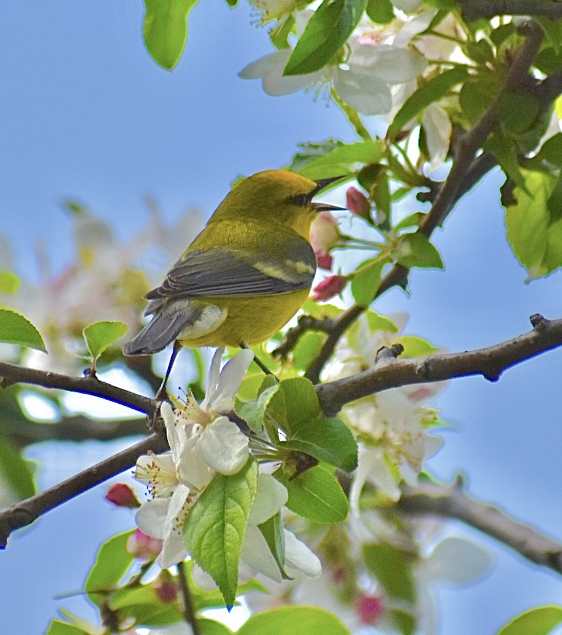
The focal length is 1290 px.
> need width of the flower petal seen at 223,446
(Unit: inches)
0.6 inches.
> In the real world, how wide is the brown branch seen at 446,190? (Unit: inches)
0.3 inches.
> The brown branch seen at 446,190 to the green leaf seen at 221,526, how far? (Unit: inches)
8.3 inches.
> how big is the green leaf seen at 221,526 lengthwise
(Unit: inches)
1.8 inches.
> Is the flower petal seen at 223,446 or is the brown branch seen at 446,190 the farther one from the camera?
The brown branch.
